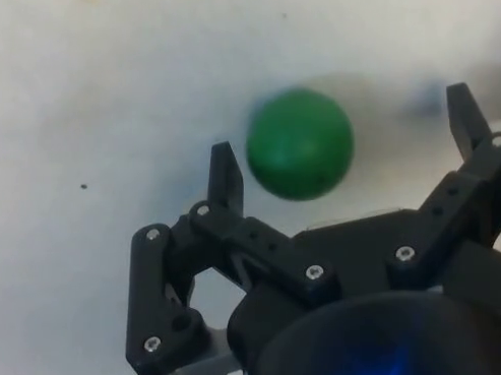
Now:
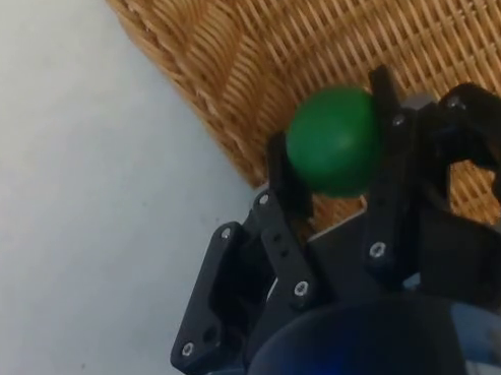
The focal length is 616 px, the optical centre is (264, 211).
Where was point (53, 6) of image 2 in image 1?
[411, 37]
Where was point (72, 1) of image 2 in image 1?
[439, 38]
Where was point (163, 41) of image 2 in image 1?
out of view
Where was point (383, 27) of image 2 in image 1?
out of view
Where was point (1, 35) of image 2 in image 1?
[323, 54]
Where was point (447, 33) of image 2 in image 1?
out of view
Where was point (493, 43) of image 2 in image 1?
out of view
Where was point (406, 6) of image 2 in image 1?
out of view
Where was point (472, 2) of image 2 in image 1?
out of view
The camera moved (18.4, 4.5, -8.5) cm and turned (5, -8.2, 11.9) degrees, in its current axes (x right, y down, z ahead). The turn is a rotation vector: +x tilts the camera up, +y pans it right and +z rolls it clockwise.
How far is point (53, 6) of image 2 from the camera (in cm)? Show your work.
Same point in image 1: (411, 37)
Lens distortion: small
Without the rotation = (411, 37) rotated by (-5, 8.2, -11.9) degrees = (468, 52)
Disparity in x = 468 - 53 = 415 px
Pixels from centre = 468 - 264 = 204 px
Depth = (focal length * move right - pixels from centre * move ahead) / disparity = (616 * 18.4 - 204 * (-8.5)) / 415 = (11334.4 - (-1734)) / 415 = 13068.4 / 415 = 31.5 cm
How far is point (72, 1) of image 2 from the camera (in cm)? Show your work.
Same point in image 1: (439, 38)
Lens distortion: small
Without the rotation = (439, 38) rotated by (-5, 8.2, -11.9) degrees = (497, 46)
Disparity in x = 497 - 72 = 425 px
Pixels from centre = 497 - 264 = 233 px
Depth = (focal length * move right - pixels from centre * move ahead) / disparity = (616 * 18.4 - 233 * (-8.5)) / 425 = (11334.4 - (-1980.5)) / 425 = 13314.9 / 425 = 31.3 cm
